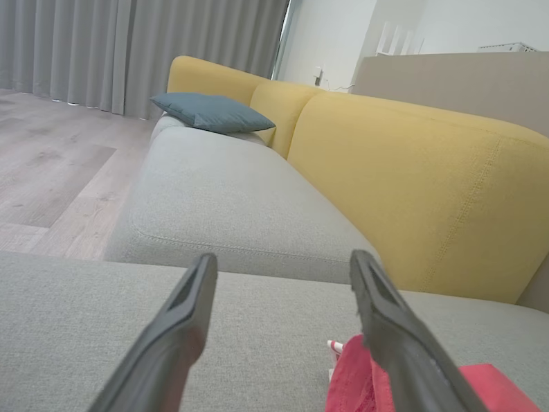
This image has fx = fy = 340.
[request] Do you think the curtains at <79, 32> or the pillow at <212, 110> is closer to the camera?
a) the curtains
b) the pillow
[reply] b
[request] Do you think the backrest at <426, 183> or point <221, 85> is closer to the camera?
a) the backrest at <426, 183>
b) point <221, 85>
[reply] a
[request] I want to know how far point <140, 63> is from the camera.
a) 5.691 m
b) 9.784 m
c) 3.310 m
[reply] c
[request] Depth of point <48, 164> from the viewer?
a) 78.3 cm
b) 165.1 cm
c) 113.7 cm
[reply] b
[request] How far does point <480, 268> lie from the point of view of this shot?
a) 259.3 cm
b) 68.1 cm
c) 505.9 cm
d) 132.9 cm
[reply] b
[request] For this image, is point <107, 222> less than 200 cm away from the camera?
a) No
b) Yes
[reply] b
